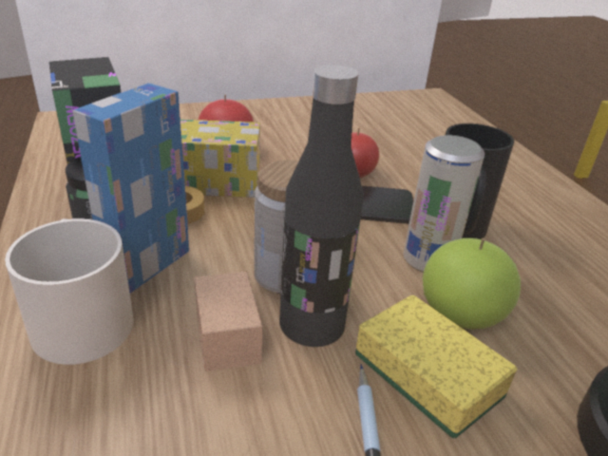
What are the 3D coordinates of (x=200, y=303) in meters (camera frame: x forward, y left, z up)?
(0.441, 0.085, -0.062)

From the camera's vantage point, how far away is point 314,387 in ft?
1.423

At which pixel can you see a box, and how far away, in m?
[221,157], 0.641 m

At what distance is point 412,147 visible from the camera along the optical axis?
0.821 meters

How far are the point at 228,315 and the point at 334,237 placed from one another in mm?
108

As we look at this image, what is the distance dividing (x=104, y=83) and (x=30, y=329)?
0.243 m

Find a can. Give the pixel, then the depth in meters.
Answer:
(442, 196), 0.513 meters

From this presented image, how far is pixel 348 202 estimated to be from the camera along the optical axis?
39.7cm

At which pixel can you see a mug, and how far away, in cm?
(74, 305), 40.2 cm

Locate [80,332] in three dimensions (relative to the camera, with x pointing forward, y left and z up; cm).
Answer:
(41.7, 17.7, -8.3)

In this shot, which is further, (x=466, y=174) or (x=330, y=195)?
(x=466, y=174)

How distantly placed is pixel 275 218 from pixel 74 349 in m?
0.198

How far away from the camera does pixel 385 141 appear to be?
2.743 ft

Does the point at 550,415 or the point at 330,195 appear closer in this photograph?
the point at 330,195

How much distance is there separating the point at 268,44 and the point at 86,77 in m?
0.523

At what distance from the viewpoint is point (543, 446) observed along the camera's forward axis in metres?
0.406

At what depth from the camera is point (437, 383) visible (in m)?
0.402

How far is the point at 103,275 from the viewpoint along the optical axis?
40.7cm

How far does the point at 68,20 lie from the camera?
0.870m

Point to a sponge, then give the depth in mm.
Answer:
(434,364), 417 mm

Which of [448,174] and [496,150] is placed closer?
[448,174]
